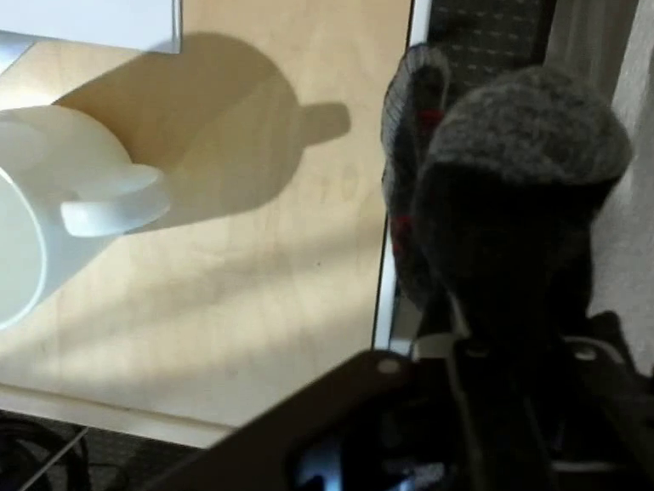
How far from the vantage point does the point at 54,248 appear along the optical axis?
10.53 inches

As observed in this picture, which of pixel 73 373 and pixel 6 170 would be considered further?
pixel 73 373

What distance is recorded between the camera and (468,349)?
12.6 centimetres

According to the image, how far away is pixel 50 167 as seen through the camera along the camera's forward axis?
27.5cm

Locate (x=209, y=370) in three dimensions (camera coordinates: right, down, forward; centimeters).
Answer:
(-7.2, 7.8, 39.5)

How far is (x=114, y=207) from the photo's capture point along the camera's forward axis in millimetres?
262

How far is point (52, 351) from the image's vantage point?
0.417 metres

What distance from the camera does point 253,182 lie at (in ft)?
1.122

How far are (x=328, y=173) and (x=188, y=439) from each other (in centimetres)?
20.6

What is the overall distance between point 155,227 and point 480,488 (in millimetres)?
312

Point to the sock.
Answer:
(527, 137)

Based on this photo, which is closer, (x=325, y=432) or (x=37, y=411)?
(x=325, y=432)

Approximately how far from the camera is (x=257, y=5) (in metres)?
0.304

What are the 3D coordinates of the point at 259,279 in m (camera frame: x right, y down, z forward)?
(-0.038, 0.020, 0.363)

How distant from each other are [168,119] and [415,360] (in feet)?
0.829

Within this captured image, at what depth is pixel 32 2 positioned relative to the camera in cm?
32.6

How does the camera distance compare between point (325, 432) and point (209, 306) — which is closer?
point (325, 432)

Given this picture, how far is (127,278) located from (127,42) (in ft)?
0.446
